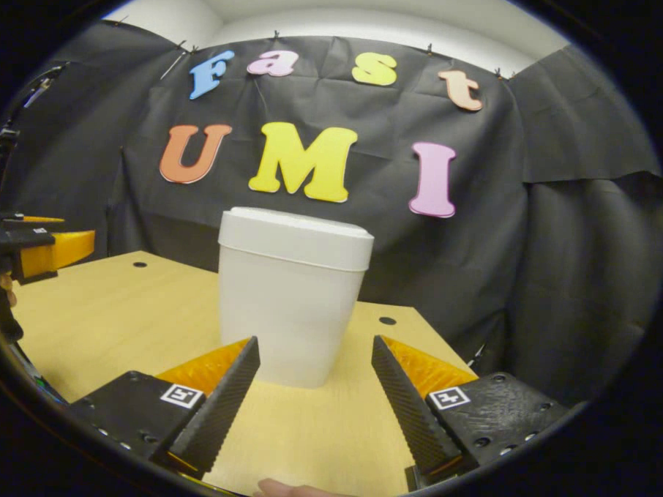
the lid actual length (cm)	19.1
the lid camera distance (cm)	27.0
